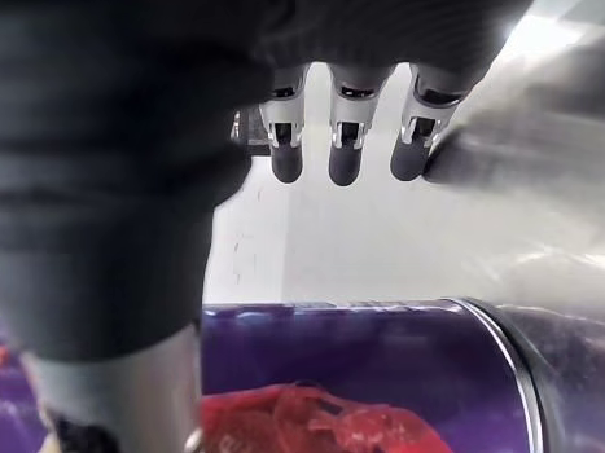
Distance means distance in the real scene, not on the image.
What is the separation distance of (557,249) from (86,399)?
0.149 m

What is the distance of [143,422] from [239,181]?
44 mm

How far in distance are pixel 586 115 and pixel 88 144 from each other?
15.6 centimetres

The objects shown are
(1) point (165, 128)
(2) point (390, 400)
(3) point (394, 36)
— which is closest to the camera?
(1) point (165, 128)

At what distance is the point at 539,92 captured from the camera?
156 millimetres

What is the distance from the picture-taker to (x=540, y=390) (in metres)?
0.122

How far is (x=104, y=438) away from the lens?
6.2cm

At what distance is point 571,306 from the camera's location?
0.134 metres

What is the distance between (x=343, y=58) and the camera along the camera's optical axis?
0.081 metres

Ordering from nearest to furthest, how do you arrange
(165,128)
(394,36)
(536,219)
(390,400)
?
(165,128) < (394,36) < (390,400) < (536,219)

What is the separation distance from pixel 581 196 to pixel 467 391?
3.10 inches

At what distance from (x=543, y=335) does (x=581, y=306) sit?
0.015 metres

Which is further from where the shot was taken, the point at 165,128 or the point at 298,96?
the point at 298,96

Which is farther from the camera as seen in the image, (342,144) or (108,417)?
(342,144)

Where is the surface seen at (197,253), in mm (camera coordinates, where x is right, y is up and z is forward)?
(-17, -4, 61)

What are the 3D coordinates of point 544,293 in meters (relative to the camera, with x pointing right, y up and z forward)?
(0.086, -0.024, 0.143)

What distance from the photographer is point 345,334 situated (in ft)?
0.357

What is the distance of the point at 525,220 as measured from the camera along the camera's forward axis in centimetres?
15.4

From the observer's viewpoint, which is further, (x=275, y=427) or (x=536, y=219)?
(x=536, y=219)

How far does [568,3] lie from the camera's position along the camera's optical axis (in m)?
0.147

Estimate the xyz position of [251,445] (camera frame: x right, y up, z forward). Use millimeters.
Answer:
(-12, -53, 92)

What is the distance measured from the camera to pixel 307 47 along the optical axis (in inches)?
2.93
